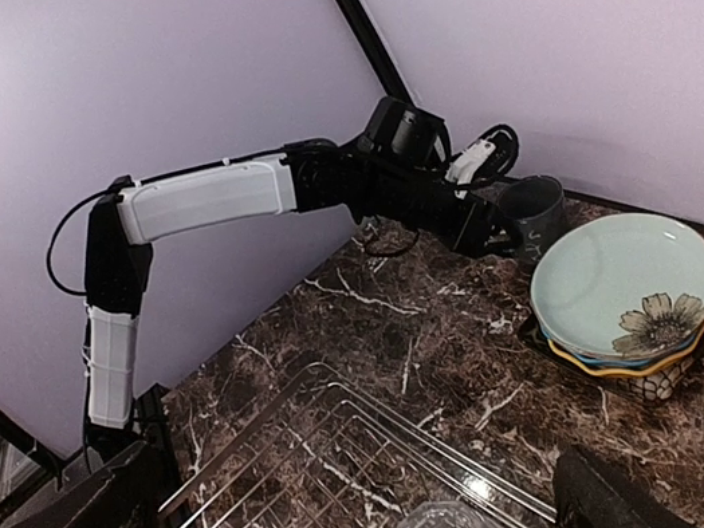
Q1. Can you tell if pixel (x=539, y=253) is closer to the camera than pixel (x=338, y=279)?
A1. Yep.

Q2. What's the distance from my viewpoint to pixel (x=565, y=168)? Roughly is fine. Don't use digits.
A2. Sixty-five centimetres.

Q3. Estimate how far from the lens pixel (x=319, y=117) is. Roughly is fine. Don't use digits.
A3. Eighty-three centimetres.

Q4. For the log: distance between pixel (x=476, y=333) and pixel (x=511, y=440)? Roughly is fine. Don't use digits.
A4. Sixteen centimetres.

Q5. Compute the depth of pixel (x=248, y=20) in camera coordinates. Roughly is fine. Don't use digits.
A5. Seventy centimetres.

Q6. Pixel (x=338, y=279) from pixel (x=248, y=20), distance? Roughly is fine. Don't use digits.
A6. Forty-eight centimetres.

Q7. Which sits in front relative to the camera, pixel (x=511, y=440) or pixel (x=476, y=333)?
A7. Pixel (x=511, y=440).

Q8. Let me check the distance from pixel (x=539, y=253) to pixel (x=565, y=168). Roughly is fine. Don't use digits.
A8. Nineteen centimetres.

